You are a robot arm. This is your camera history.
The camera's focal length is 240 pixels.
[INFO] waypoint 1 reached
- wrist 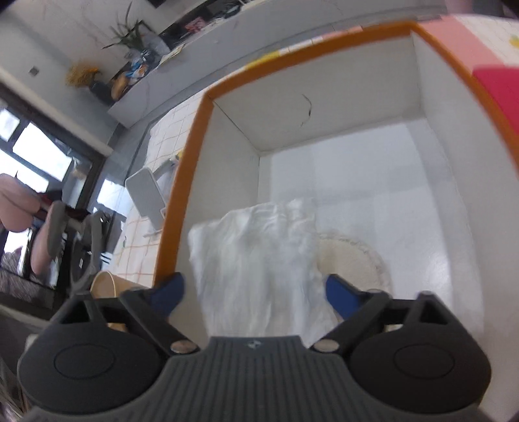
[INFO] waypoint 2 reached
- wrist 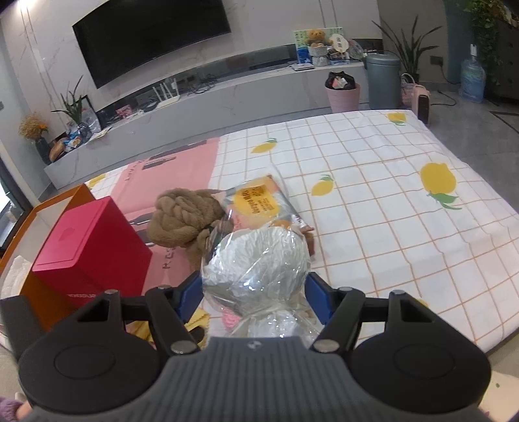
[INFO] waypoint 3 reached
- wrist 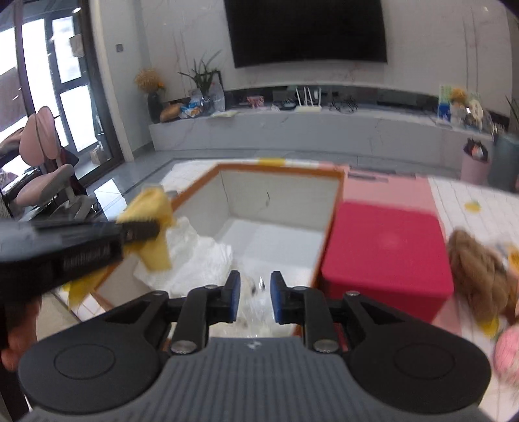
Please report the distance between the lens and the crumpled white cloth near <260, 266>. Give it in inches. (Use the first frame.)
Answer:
5.0
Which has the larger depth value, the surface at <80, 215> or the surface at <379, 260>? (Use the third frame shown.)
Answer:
surface at <80, 215>
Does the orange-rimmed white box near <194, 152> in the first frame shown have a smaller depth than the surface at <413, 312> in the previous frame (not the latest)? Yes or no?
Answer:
No
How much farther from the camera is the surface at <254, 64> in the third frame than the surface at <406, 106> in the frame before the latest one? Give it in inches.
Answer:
11.7
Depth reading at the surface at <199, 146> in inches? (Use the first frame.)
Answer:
8.0
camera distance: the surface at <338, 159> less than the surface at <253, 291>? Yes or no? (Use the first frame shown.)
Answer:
No
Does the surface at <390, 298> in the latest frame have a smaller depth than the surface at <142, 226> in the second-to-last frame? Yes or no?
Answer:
Yes
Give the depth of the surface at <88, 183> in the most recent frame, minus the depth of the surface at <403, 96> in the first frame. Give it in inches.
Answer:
71.2
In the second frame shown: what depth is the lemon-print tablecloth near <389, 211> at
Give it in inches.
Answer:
11.9
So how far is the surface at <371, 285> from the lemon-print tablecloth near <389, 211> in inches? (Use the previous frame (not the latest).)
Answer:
4.7
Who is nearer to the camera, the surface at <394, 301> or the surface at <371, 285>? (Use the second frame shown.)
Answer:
surface at <394, 301>
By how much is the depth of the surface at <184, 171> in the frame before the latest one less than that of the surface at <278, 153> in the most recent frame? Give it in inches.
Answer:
50.4
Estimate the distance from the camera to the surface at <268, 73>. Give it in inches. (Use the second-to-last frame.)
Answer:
59.4
